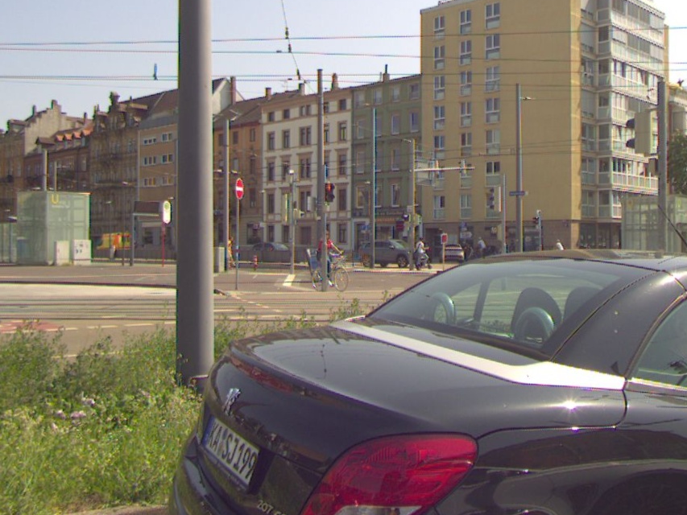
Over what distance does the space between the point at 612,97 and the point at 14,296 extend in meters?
59.1

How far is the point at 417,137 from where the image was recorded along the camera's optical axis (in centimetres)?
7501

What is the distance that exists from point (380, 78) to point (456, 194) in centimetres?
1462

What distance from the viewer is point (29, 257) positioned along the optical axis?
4676 cm

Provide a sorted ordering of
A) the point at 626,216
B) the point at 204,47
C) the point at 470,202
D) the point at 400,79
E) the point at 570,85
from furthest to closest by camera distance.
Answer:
1. the point at 400,79
2. the point at 470,202
3. the point at 570,85
4. the point at 626,216
5. the point at 204,47

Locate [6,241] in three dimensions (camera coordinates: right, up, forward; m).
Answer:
(-23.69, 1.16, 56.12)

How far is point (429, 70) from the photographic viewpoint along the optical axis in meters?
74.0

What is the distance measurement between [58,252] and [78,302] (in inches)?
1211

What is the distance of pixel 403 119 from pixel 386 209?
8.64 metres

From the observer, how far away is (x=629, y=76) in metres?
69.8

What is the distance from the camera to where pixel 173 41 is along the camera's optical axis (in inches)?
235

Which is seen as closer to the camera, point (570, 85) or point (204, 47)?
point (204, 47)

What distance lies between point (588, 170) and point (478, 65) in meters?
13.2

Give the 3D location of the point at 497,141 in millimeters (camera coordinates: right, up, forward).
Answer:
(13517, 9789, 68906)

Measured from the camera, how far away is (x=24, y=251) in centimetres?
4787

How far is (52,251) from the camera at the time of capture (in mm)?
45952

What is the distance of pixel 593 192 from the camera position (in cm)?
6774

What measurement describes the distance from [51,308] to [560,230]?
54.4 m

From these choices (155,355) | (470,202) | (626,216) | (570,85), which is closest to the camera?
(155,355)

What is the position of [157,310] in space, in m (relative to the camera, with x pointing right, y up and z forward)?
(-1.68, -0.45, 7.21)

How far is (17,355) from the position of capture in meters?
6.29

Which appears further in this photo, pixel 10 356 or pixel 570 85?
pixel 570 85

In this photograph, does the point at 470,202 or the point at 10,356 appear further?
the point at 470,202
